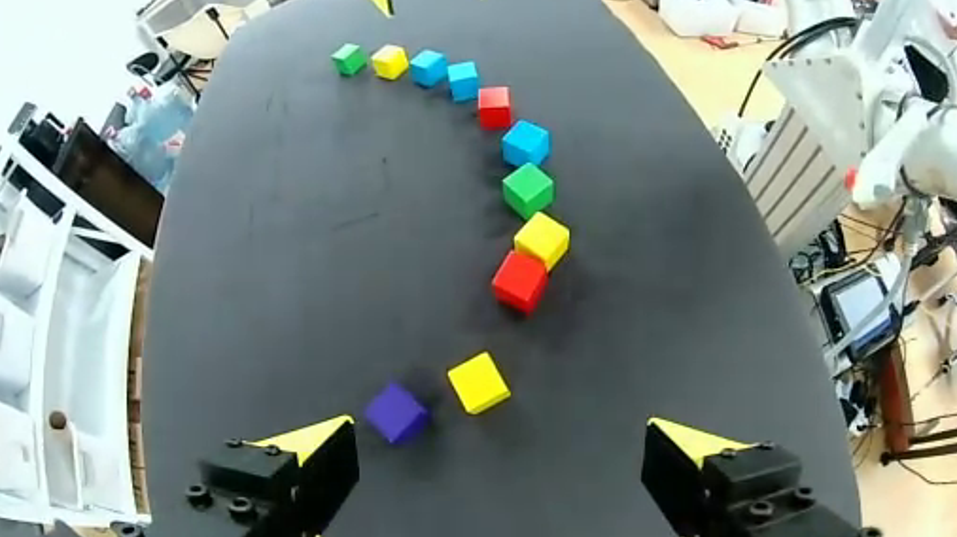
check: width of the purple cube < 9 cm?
Yes.
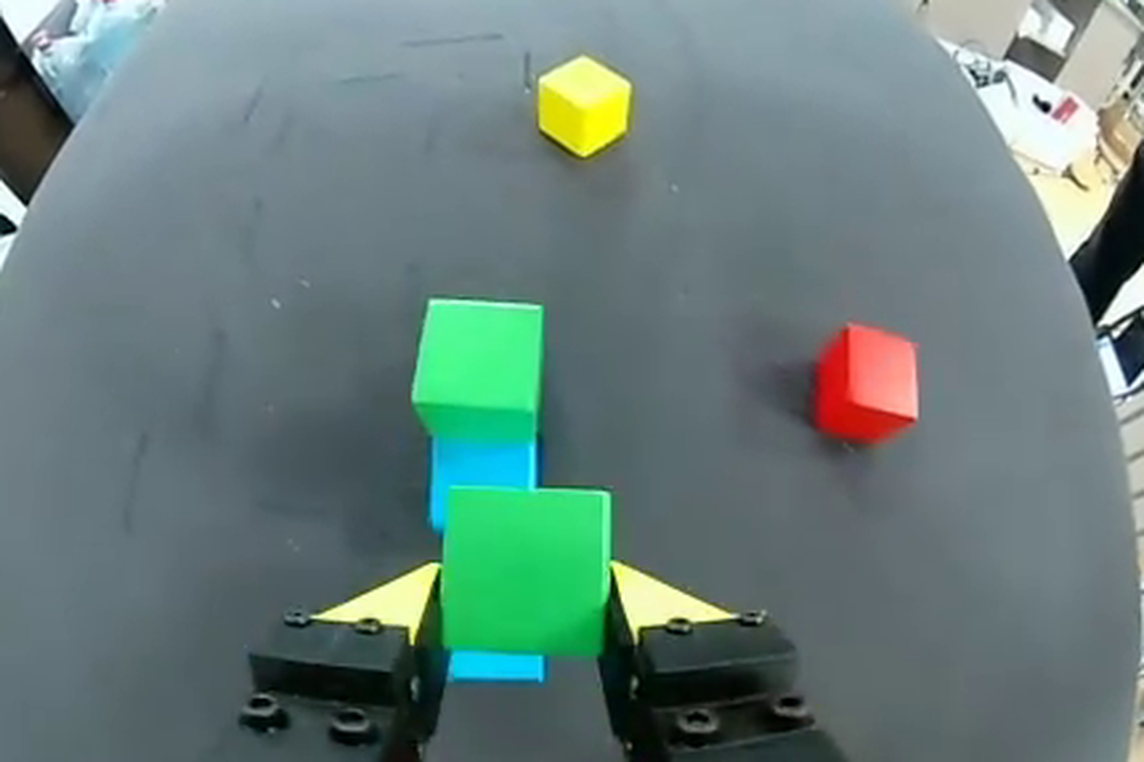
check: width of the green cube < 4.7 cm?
Yes.
